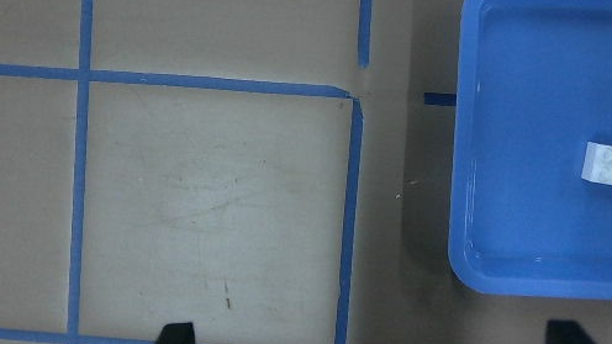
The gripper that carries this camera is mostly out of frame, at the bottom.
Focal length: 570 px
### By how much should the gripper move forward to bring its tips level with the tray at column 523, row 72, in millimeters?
335

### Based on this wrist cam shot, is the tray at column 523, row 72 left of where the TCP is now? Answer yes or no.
No.

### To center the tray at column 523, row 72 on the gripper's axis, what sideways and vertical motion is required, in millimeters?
right 154 / up 66

